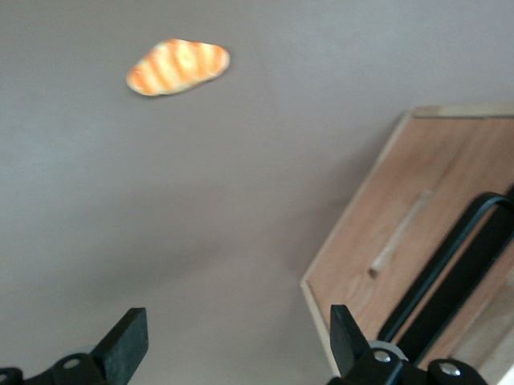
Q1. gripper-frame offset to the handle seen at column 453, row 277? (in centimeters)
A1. 17.8 right, then 3.2 down, then 9.5 forward

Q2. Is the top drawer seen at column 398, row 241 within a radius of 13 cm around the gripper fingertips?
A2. no

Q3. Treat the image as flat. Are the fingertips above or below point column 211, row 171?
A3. below

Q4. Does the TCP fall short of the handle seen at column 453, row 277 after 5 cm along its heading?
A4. yes

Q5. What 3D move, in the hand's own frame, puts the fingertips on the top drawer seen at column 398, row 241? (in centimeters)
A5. 17.2 right, then 3.0 down, then 18.8 forward

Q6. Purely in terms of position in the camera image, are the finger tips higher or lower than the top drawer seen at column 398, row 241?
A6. lower

